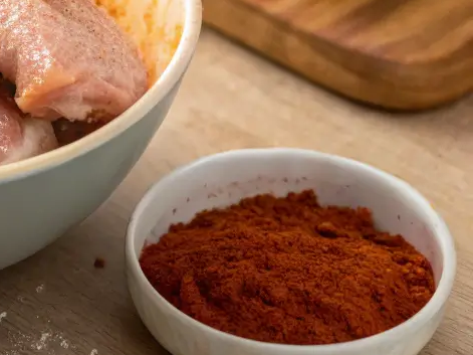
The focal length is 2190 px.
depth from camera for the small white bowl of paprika About 56.6 centimeters.
